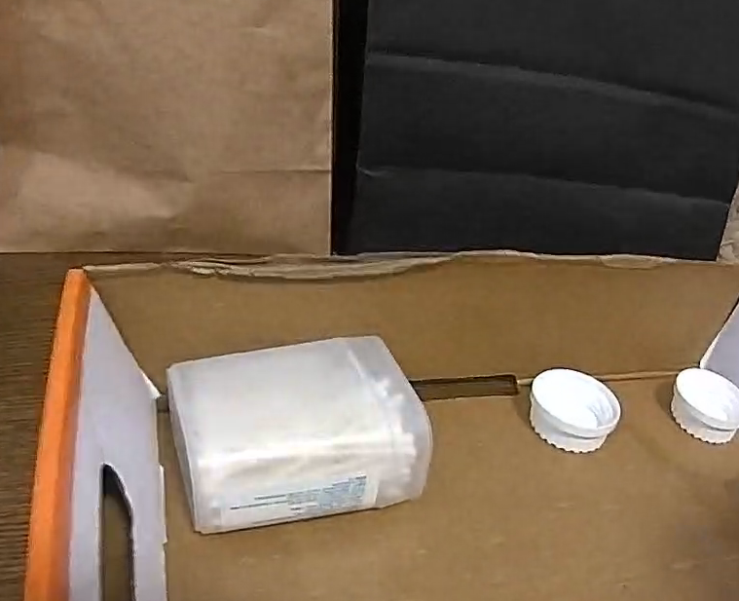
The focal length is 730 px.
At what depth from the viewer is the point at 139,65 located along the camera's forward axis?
38.5cm

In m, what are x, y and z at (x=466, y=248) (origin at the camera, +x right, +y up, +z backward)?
(0.058, 0.032, -0.434)

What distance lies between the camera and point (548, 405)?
0.309 m

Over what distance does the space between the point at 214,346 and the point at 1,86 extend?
0.241 metres

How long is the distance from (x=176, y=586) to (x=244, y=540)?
31mm

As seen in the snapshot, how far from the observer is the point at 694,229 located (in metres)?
0.455

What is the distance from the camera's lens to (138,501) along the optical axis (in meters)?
0.219

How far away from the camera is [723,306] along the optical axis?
357 mm

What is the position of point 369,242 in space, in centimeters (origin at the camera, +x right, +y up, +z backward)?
(0.0, 3.4, -42.3)

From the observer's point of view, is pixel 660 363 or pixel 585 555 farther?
pixel 660 363

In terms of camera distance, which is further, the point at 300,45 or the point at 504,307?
the point at 300,45

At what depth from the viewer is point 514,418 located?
321mm

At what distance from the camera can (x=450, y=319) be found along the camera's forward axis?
0.317 m

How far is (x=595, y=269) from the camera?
1.061 ft

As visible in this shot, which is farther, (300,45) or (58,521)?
(300,45)

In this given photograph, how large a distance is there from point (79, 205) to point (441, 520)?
0.286 m

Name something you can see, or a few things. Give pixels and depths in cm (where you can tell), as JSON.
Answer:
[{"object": "brown paper bag", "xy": [165, 27], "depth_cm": 37.7}, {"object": "open cardboard box", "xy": [466, 573], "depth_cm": 24.4}, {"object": "black bag", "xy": [554, 27], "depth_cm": 37.6}, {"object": "clear cotton-swab case", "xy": [296, 431]}]

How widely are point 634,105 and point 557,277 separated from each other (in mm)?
156
